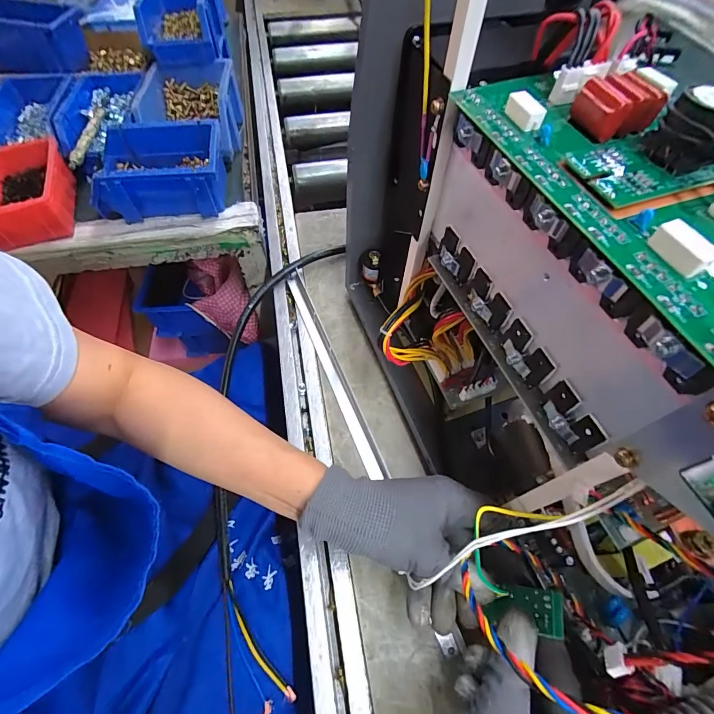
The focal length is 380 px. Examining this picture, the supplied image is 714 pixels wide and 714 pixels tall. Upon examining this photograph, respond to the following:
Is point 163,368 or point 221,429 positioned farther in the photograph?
point 163,368

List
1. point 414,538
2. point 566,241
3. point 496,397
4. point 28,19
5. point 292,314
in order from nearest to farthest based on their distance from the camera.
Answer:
point 566,241 → point 414,538 → point 496,397 → point 292,314 → point 28,19

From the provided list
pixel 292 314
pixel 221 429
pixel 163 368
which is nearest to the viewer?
pixel 221 429

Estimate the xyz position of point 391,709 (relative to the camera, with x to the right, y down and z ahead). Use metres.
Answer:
(0.025, 0.252, 0.269)

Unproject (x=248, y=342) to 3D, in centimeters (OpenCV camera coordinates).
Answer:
(-19.4, -2.5, 67.0)

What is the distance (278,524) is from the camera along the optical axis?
44.8cm

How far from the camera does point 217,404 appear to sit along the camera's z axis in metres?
0.30

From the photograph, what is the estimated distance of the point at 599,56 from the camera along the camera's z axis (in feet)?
0.67

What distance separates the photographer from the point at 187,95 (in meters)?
0.59

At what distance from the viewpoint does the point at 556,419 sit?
0.739ft

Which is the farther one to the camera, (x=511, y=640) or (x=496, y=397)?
(x=496, y=397)

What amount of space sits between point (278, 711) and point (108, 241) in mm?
539

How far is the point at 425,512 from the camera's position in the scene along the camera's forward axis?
25.4 centimetres

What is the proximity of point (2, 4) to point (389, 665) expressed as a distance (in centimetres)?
99.6

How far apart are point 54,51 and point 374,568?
832 mm

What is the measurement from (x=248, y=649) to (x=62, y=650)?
0.22m

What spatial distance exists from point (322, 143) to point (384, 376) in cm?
54.1

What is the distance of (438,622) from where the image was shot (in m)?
0.25

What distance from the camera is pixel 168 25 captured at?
0.62 meters

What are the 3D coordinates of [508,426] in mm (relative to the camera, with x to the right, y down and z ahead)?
(124, 57, 309)

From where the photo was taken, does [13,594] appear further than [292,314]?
No

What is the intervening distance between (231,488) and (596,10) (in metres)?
0.38

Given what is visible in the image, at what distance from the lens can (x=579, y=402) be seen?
0.21 m
